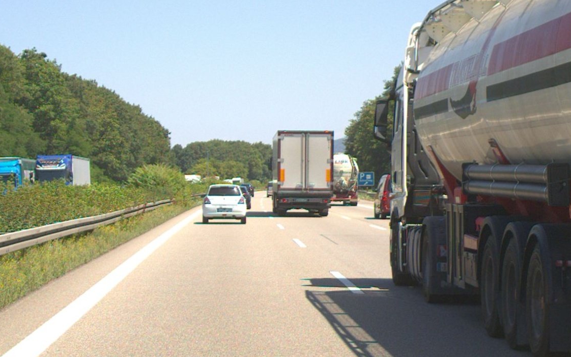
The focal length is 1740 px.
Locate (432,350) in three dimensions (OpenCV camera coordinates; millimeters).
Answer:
(1355, 1569, 16101)

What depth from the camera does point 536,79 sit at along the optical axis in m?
15.3

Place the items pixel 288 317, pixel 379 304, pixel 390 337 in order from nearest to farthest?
pixel 390 337 → pixel 288 317 → pixel 379 304

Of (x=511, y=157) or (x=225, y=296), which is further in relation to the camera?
(x=225, y=296)

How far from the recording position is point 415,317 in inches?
796

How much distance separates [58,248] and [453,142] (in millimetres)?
10659

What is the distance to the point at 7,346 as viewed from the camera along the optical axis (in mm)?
16119

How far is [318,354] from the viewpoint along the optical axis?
51.5ft

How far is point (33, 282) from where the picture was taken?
22974 mm

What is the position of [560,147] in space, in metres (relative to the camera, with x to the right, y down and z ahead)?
(2.37, -0.26, 15.11)

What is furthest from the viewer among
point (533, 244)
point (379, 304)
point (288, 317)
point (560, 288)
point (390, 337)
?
point (379, 304)

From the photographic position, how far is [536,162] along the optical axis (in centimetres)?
1647

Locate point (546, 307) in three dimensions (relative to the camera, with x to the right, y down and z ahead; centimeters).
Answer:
(228, 111, 1524)

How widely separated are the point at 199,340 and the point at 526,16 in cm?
507

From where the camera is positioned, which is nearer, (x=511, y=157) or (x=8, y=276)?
(x=511, y=157)

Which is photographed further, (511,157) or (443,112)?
(443,112)

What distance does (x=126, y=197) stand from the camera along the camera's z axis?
49482mm

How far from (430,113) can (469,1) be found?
378cm

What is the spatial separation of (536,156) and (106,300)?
7.94 m

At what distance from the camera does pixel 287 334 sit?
58.1 ft

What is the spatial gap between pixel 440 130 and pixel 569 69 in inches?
338

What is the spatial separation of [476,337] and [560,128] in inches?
141

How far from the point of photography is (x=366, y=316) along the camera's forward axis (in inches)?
794
